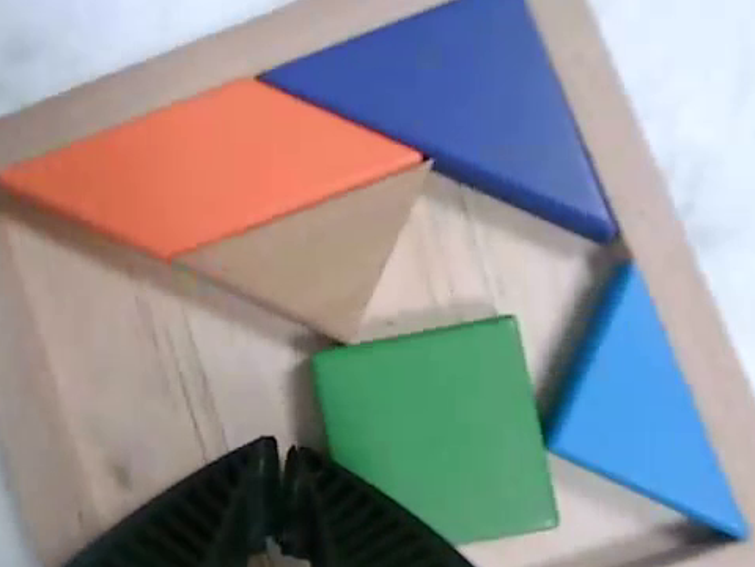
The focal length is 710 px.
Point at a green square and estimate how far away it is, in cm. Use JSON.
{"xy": [431, 426], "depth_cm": 13.5}
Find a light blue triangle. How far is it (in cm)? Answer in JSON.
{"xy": [645, 402], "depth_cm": 13.6}
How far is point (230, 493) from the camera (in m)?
0.114
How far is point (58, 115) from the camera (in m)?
0.140
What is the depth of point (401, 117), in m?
0.137
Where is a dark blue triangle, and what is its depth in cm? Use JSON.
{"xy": [453, 95], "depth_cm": 13.7}
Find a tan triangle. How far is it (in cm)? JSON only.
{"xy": [307, 259], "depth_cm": 13.7}
